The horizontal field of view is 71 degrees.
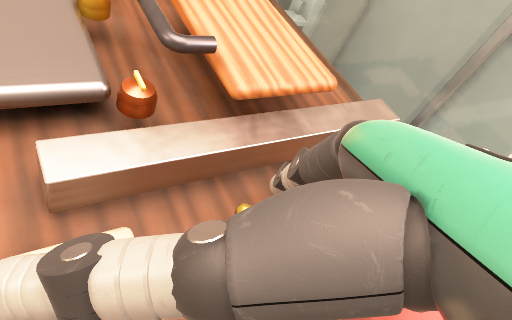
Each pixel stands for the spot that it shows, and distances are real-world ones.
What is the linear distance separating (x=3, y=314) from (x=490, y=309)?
0.129 metres

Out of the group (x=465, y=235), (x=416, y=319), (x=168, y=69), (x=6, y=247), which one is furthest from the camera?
(x=168, y=69)

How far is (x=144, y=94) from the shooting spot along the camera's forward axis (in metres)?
0.304

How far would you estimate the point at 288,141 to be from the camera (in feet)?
1.168

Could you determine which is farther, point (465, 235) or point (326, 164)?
point (326, 164)

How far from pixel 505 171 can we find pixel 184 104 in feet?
1.132

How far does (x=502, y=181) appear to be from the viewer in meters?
0.079

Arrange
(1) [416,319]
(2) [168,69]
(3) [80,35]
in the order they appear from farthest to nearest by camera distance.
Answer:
(2) [168,69]
(3) [80,35]
(1) [416,319]

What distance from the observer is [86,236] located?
0.392ft

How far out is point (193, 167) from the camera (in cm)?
30.9

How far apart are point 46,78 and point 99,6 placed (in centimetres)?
12.4

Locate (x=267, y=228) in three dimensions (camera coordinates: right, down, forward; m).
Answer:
(0.003, 0.018, 0.094)

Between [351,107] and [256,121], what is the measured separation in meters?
0.142

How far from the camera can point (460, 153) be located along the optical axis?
95 millimetres

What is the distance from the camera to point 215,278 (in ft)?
0.305

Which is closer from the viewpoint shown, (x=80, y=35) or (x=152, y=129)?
(x=152, y=129)

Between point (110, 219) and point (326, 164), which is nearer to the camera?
point (326, 164)

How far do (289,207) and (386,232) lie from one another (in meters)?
0.025

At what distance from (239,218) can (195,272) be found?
0.019 m

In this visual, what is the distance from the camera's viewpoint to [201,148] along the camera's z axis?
305mm

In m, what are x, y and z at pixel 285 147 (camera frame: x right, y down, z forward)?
(0.030, -0.013, 0.363)

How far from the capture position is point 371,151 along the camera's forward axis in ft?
0.404

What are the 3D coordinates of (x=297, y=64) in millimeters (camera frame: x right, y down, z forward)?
(45, -104, 387)
